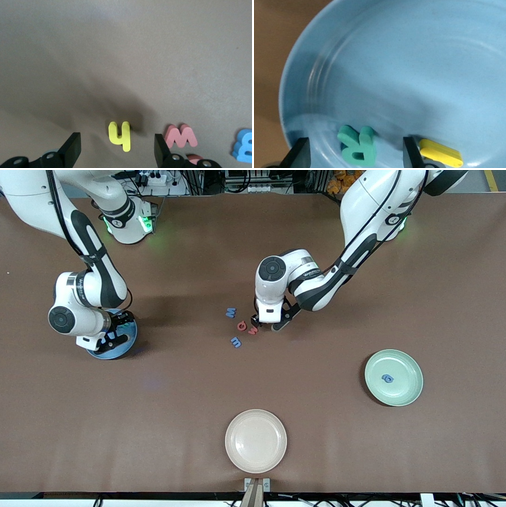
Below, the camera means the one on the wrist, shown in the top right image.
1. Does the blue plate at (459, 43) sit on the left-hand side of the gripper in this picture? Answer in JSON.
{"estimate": false}
